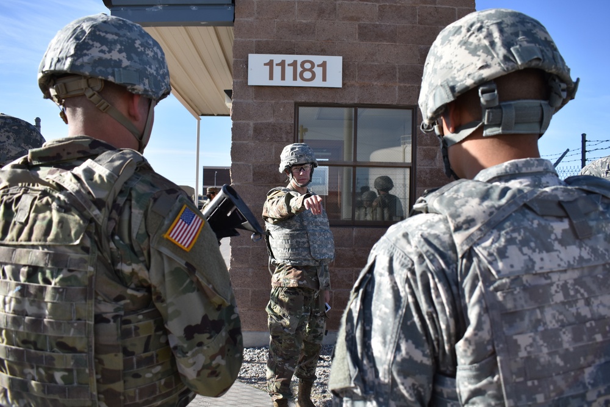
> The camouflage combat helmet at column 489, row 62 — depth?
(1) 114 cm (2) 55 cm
1
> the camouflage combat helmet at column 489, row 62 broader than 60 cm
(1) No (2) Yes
1
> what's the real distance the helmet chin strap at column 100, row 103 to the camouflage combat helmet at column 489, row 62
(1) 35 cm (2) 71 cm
2
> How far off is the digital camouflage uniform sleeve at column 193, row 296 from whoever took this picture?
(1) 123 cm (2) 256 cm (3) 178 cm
1
